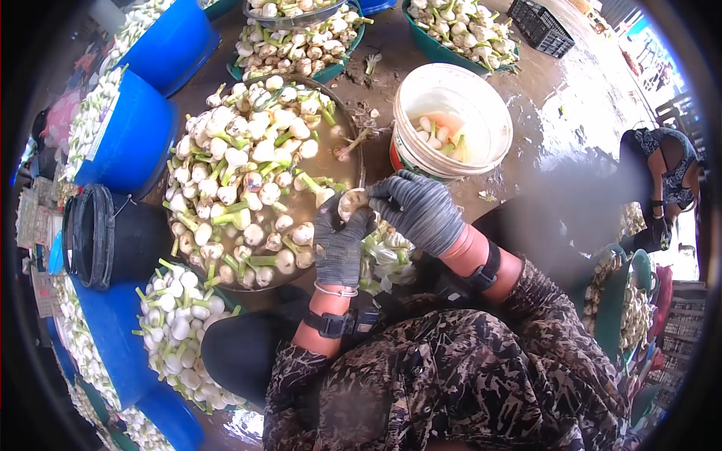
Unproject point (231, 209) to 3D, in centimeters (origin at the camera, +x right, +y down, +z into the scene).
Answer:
(-30.1, -4.7, 47.0)

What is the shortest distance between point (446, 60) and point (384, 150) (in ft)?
1.487

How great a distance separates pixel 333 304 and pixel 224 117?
1.509ft

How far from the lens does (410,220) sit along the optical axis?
0.275 meters

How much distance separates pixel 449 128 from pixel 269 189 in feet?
1.966

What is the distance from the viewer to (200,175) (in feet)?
1.494

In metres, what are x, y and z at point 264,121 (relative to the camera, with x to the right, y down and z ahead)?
(-0.231, -0.257, 0.467)

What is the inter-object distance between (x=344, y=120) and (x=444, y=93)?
29.9cm

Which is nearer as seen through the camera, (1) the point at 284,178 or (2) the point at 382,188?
(2) the point at 382,188

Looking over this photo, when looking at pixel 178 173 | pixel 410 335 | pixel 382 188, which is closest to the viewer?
pixel 410 335

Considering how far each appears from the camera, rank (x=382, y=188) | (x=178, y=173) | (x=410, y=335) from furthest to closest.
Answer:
(x=178, y=173)
(x=382, y=188)
(x=410, y=335)

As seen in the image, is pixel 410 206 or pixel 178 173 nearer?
pixel 410 206

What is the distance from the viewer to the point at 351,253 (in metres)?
0.307

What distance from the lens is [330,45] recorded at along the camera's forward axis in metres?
0.577

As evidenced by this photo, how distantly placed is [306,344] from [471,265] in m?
0.243

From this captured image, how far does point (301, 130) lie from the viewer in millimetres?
528

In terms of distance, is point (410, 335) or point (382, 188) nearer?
point (410, 335)

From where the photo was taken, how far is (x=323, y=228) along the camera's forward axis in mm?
328

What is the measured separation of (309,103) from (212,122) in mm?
251

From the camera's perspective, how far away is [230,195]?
1.514ft

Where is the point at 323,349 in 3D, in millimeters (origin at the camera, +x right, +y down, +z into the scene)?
(-55, 167, 287)

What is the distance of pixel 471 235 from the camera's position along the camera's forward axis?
0.281 metres

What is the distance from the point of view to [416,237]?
0.280 metres
